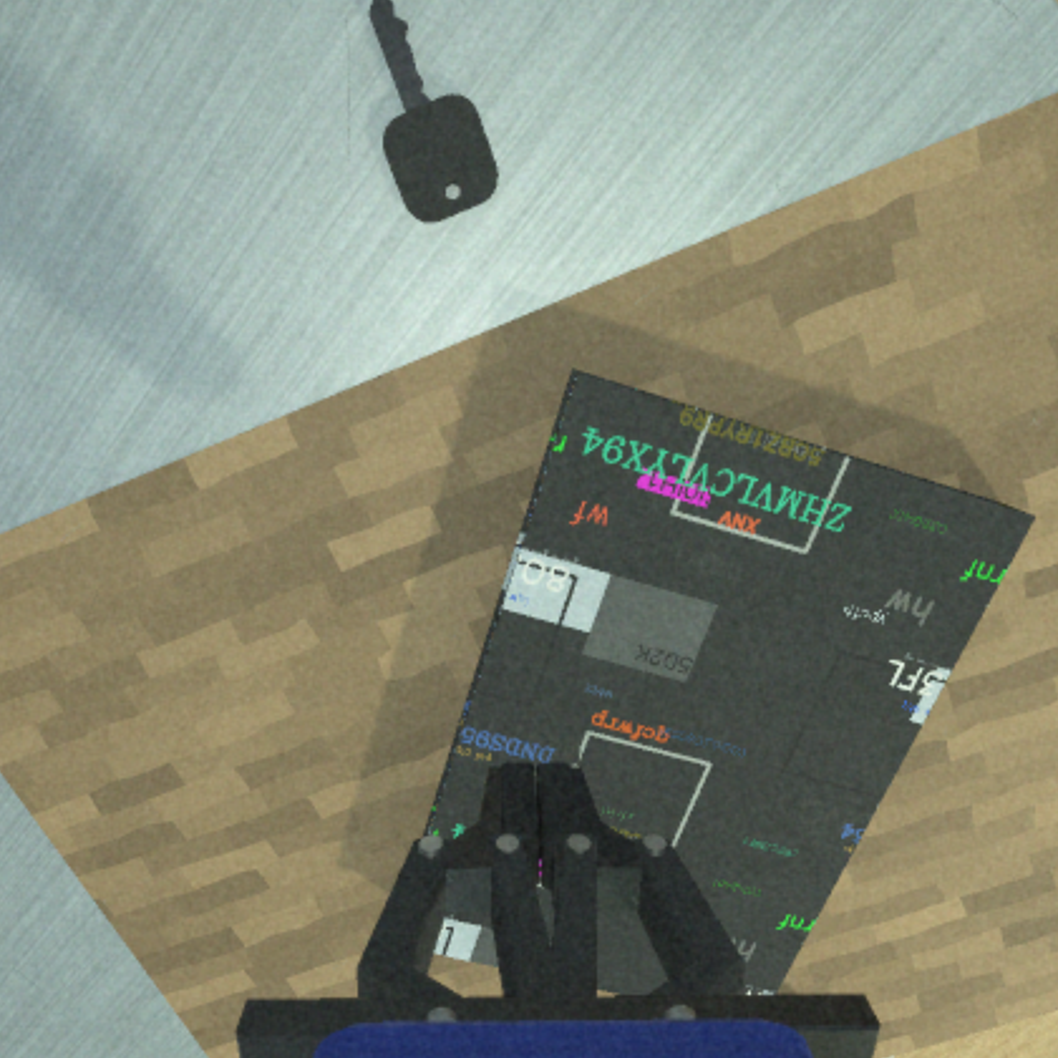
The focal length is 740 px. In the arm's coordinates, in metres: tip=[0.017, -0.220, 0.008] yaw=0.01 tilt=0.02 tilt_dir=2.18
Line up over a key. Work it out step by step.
Key: pixel (432, 134)
Where the gripper would land: (527, 682)
Offset right in the image ≈ -0.026 m
Offset up in the image ≈ 0.150 m
Image right, in the arm's axes = (cos(yaw), sin(yaw)) = (cos(0.01), sin(0.01)) = (1.000, 0.010)
Image up, in the arm's axes = (-sin(yaw), cos(yaw)) = (-0.010, 1.000)
Move = offset right × image right + offset up × image up = -0.026 × (1.000, 0.010) + 0.150 × (-0.010, 1.000) = (-0.028, 0.150) m
Goal = tip + move = (0.017, -0.220) + (-0.028, 0.150) = (-0.011, -0.070) m
Distance to move = √((-0.028)² + 0.150²) = 0.153 m
Lined up to begin with (within 0.02 m)? 0.153 ≥ 0.02, so no
